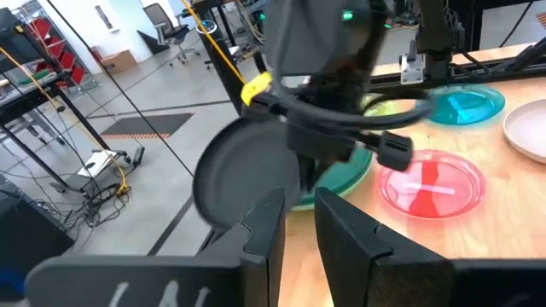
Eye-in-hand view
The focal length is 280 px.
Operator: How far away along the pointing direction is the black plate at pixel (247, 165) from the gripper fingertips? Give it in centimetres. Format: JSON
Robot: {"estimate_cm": 31.3}
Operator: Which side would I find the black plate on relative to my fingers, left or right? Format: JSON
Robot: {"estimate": "left"}
